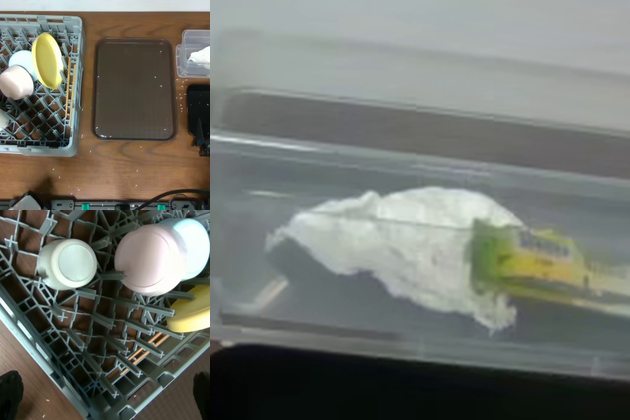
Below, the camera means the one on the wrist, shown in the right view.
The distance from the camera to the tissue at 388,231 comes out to 39.0 centimeters.
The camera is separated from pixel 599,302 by 40.0 centimeters.
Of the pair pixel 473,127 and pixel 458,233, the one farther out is pixel 473,127.
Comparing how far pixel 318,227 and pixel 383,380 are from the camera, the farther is pixel 318,227.
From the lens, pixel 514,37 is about 60.8 centimeters away.
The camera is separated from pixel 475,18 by 59.6 centimeters.
